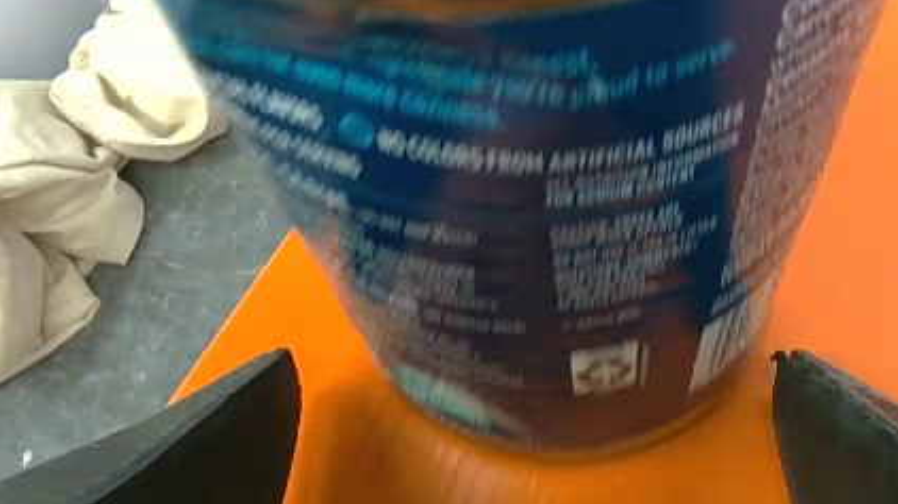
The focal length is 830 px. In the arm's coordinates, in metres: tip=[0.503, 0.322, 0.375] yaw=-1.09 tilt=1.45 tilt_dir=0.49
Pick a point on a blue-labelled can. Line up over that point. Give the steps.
Blue-labelled can: pixel (530, 28)
Going straight down, the gripper lands at: (535, 400)
Gap right in the picture ≈ 0.006 m
Gap up in the picture ≈ -0.016 m, ignoring height (the point only appears above the landing spot because of the viewpoint)
Picture right, in the arm's axes = (cos(yaw), sin(yaw)) = (cos(-1.09), sin(-1.09)) = (0.462, -0.887)
Picture up, in the arm's axes = (-sin(yaw), cos(yaw)) = (0.887, 0.462)
Move = gap right × picture right + gap up × picture up = 0.006 × (0.462, -0.887) + (-0.016) × (0.887, 0.462) = (-0.011, -0.013) m
Target = tip + move = (0.503, 0.322) + (-0.011, -0.013) = (0.492, 0.309) m
Length of the move = √((-0.011)² + (-0.013)²) = 0.017 m
Lined up to begin with (within 0.02 m)? 0.017 < 0.02, so yes
